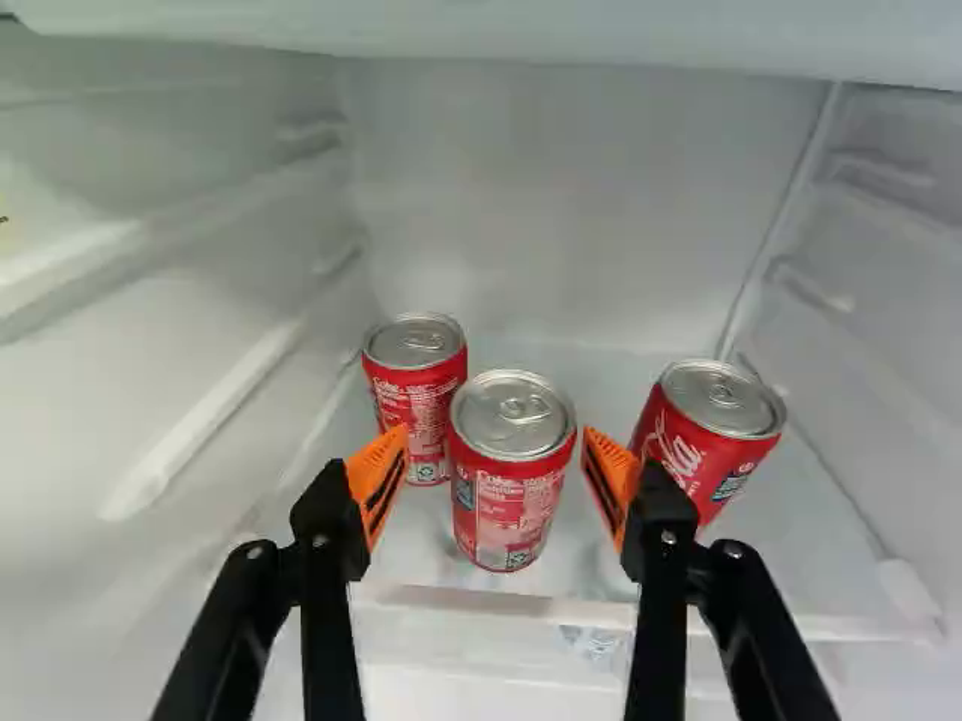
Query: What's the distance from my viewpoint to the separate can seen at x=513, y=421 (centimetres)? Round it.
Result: roughly 15 cm
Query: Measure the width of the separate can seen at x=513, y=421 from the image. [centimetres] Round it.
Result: roughly 5 cm
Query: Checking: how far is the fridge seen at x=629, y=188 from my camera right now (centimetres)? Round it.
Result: roughly 30 cm
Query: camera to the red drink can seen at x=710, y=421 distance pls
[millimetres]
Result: roughly 158 mm
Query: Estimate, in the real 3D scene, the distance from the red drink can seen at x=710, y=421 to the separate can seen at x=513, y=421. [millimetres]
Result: roughly 88 mm
